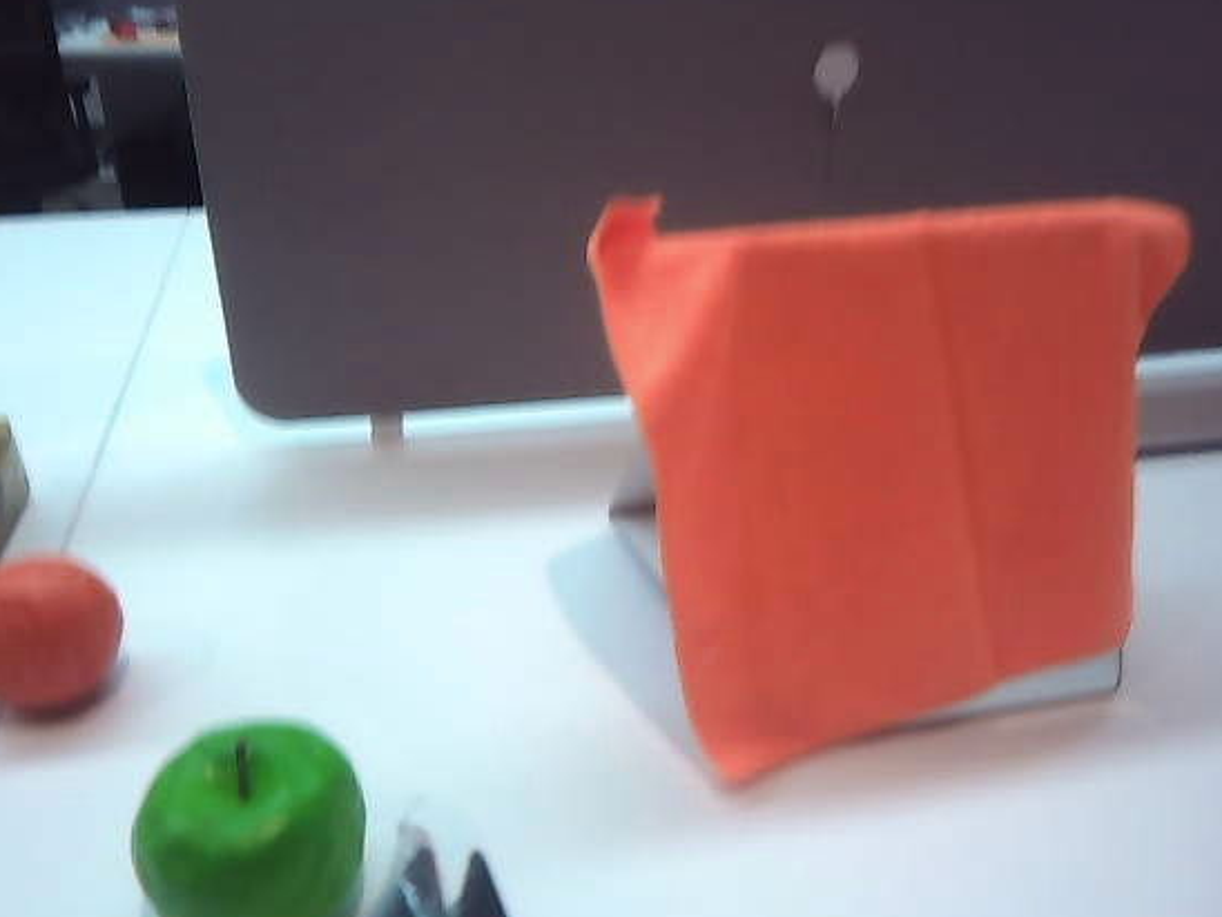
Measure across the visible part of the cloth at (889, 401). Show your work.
Actual size: about 22.8 cm
Endpoints: (889, 218), (891, 729)
Size in the image = sqrt((891 - 889)^2 + (729 - 218)^2) = 511 px
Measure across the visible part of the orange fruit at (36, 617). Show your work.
Actual size: about 7.4 cm
Endpoints: (36, 556), (36, 717)
Size in the image = 717 - 556 = 161 px
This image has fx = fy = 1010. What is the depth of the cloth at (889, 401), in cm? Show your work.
Distance from the camera = focal length * actual size / size in the image = 1010 * 22.8 / 511 = 45.1 cm
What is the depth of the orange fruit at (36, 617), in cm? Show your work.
Distance from the camera = focal length * actual size / size in the image = 1010 * 7.4 / 161 = 46.4 cm
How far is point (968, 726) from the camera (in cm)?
48.3
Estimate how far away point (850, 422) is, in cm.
43.4
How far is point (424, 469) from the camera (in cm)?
70.7
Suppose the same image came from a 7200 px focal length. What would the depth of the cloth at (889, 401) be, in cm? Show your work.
Distance from the camera = focal length * actual size / size in the image = 7200 * 22.8 / 511 = 321.3 cm
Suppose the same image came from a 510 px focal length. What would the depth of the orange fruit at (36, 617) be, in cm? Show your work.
Distance from the camera = focal length * actual size / size in the image = 510 * 7.4 / 161 = 23.4 cm
